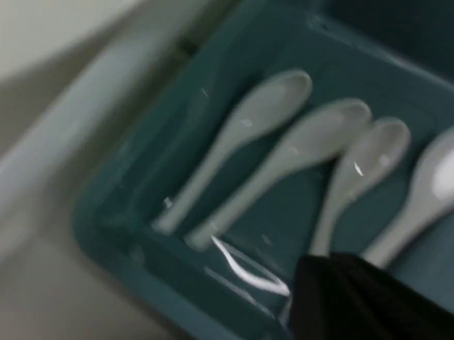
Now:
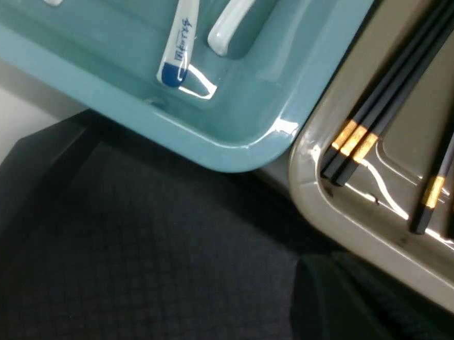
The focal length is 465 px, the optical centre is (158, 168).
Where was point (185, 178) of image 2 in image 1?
out of view
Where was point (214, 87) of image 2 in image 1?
out of view
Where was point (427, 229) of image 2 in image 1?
out of view
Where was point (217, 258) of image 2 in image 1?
out of view
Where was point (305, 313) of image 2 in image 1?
on the gripper
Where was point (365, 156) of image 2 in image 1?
out of view
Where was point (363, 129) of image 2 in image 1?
out of view
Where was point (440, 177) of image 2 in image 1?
out of view
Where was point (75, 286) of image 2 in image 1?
out of view
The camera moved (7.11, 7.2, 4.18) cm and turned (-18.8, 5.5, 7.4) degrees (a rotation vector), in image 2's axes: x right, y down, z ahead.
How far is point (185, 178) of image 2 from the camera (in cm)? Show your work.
Same point in image 1: out of view, so can't triangulate
Depth by eye ≈ 30.6 cm
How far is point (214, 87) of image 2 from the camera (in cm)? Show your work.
Same point in image 1: out of view, so can't triangulate
Depth by eye ≈ 30.5 cm
